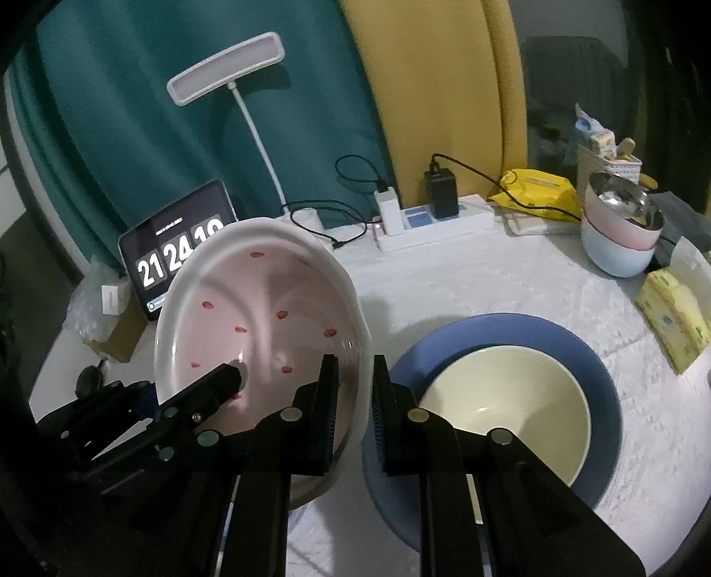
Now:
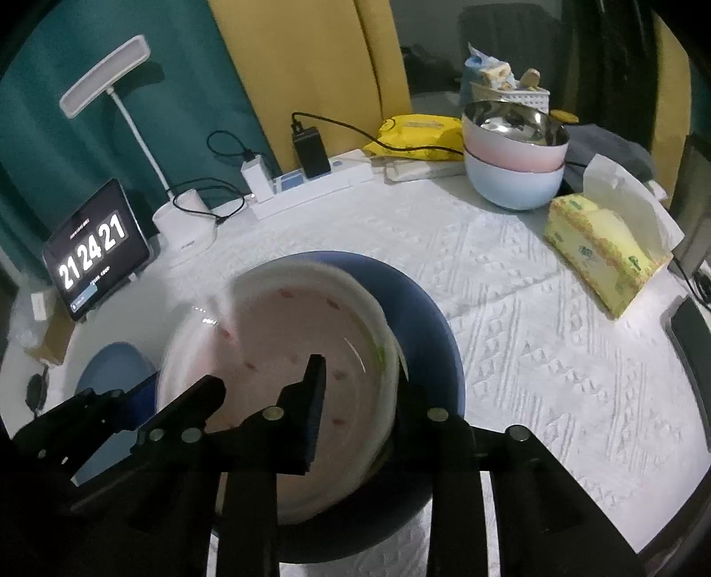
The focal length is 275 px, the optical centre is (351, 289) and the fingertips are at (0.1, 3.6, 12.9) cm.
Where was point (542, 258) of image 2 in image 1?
[634, 322]
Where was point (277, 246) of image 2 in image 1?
[412, 284]
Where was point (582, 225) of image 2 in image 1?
[668, 299]
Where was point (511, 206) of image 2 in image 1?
[614, 273]
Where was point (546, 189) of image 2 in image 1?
[642, 262]
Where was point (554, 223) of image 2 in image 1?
[646, 293]
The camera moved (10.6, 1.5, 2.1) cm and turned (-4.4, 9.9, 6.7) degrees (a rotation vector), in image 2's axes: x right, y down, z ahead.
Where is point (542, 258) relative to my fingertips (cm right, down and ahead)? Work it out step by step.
In image 1: (634, 322)
Lens distortion: too large to triangulate
Estimated depth: about 21.4 cm
Right of the camera: about 18.1 cm
Down from the camera: about -2.9 cm
From the fingertips = (right, down, depth) - fingertips = (18.1, -2.9, 21.4) - (0.1, 3.6, 12.9) = (18.0, -6.5, 8.5) cm
Between the fingers? no
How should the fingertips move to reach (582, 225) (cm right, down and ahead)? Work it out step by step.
In image 1: (668, 299)
Lens distortion: too large to triangulate
Estimated depth: about 16.5 cm
Right of the camera: about 19.5 cm
Down from the camera: about -5.4 cm
From the fingertips = (right, down, depth) - fingertips = (19.5, -5.4, 16.5) - (0.1, 3.6, 12.9) = (19.4, -9.0, 3.6) cm
Between the fingers? no
